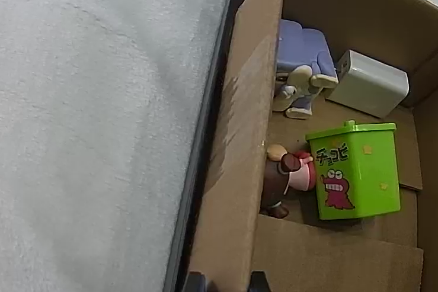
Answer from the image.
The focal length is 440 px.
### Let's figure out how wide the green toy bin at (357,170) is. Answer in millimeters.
Around 44 mm

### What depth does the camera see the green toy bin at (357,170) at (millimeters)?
Around 219 mm

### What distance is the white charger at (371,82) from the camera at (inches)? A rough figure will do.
Around 10 in

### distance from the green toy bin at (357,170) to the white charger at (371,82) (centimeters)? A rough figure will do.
Around 8 cm

